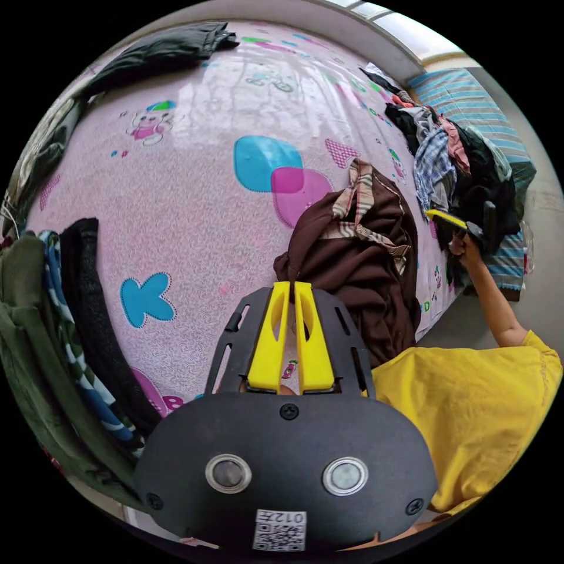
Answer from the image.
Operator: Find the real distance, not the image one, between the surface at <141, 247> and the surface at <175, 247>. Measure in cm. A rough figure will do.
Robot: 6 centimetres.
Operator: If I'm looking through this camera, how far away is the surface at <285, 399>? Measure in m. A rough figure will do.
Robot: 0.05 metres.
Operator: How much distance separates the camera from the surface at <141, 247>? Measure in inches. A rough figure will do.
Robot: 8 inches.
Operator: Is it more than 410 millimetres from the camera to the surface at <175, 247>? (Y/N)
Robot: N.
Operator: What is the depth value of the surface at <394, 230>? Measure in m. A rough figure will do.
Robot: 0.36 metres.
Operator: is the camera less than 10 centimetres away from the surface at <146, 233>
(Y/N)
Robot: N.
